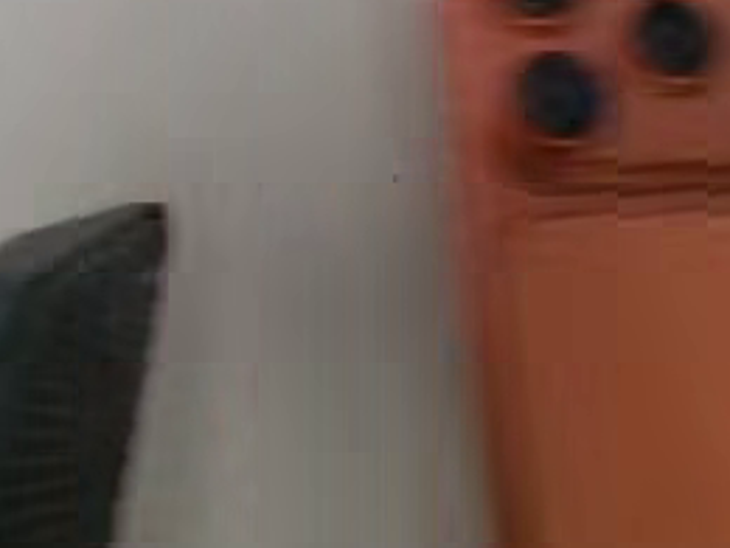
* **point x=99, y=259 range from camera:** 9 cm
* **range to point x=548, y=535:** 11 cm
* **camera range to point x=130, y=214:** 10 cm
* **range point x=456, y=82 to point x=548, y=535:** 6 cm
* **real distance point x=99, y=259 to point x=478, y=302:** 5 cm
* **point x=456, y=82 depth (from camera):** 14 cm
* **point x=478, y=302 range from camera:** 13 cm
